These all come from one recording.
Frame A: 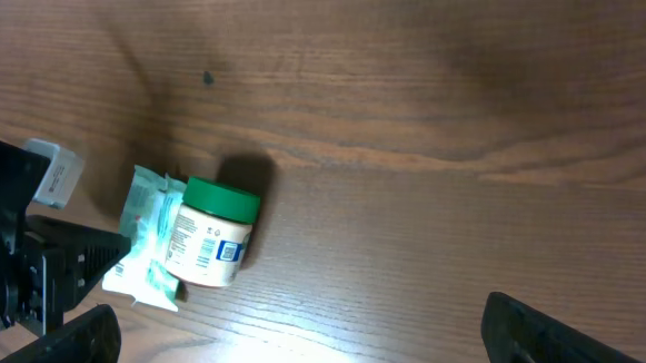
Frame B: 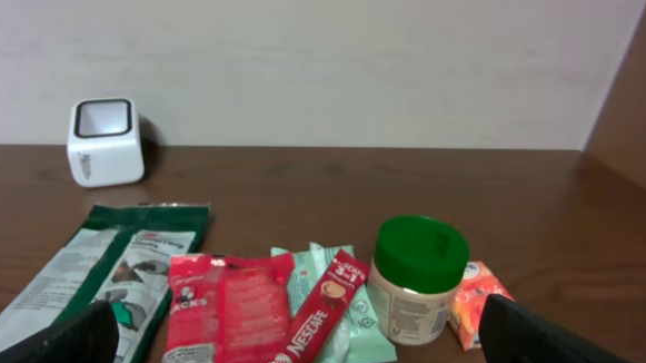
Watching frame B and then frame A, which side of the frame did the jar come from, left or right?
right
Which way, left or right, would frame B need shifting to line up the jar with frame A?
left
